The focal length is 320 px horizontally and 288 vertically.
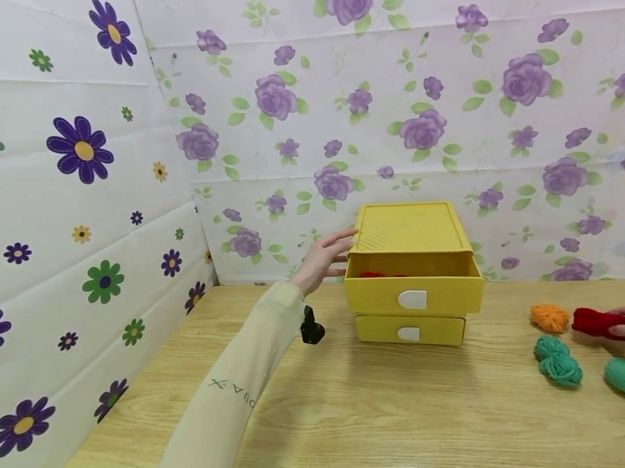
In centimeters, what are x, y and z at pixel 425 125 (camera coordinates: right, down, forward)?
(21.8, -23.1, 60.1)

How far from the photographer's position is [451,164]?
2.042ft

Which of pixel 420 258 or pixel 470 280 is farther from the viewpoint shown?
pixel 420 258

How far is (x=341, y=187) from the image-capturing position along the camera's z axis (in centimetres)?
69.2

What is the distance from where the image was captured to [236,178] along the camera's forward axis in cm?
70.6

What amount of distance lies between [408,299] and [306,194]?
1.219 feet

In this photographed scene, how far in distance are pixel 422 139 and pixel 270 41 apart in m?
0.343

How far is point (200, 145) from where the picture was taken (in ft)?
2.220

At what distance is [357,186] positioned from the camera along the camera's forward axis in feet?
2.238

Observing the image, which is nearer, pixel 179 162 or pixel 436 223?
pixel 436 223

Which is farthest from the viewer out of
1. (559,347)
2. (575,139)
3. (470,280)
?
(575,139)

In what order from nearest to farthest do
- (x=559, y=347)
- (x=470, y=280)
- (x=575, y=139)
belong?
(x=470, y=280)
(x=559, y=347)
(x=575, y=139)

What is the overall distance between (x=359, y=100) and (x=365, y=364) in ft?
1.767

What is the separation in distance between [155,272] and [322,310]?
0.340 m

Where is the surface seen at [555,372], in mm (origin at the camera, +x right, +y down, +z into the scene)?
(364, 231, 451)

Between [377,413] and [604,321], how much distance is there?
41.2cm

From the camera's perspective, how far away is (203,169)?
2.296ft

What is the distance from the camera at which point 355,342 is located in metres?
0.602

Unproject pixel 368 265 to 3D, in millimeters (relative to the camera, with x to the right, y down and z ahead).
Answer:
(103, 62, 573)

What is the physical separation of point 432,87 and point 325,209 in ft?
1.102

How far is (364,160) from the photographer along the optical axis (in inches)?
25.87

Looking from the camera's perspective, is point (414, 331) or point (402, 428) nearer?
point (402, 428)

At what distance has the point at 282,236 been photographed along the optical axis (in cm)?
75.5
